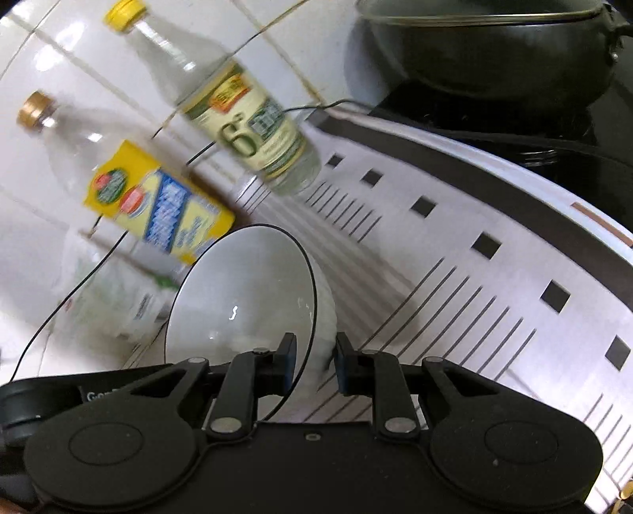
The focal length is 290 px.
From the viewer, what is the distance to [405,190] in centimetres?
18.9

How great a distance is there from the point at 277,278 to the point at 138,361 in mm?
273

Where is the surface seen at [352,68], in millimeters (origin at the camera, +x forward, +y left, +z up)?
(325, -55, 279)

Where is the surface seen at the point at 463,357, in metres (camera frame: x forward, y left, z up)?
(0.128, -0.075, -0.041)

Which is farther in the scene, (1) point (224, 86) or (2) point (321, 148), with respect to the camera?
(2) point (321, 148)

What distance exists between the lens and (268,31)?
0.816ft

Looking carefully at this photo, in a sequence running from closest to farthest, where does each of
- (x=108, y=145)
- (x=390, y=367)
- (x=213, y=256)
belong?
(x=390, y=367), (x=213, y=256), (x=108, y=145)

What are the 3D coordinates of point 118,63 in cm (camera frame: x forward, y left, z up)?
(19.0, 19.7, 21.4)

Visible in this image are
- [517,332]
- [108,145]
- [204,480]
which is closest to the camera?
[204,480]

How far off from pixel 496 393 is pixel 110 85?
366 mm

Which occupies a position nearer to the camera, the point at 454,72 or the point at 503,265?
the point at 503,265

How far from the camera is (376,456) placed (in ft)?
0.159

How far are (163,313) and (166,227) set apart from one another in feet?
0.391

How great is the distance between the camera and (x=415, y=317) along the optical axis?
5.95 inches

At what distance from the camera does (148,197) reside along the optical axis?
0.218m

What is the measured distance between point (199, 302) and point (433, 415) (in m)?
0.151

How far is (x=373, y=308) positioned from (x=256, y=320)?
0.071m

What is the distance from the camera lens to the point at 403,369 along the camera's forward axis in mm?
92

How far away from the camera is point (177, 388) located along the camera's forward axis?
0.069m

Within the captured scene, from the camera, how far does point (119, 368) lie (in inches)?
14.06

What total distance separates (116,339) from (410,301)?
407 mm

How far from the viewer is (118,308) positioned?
275mm
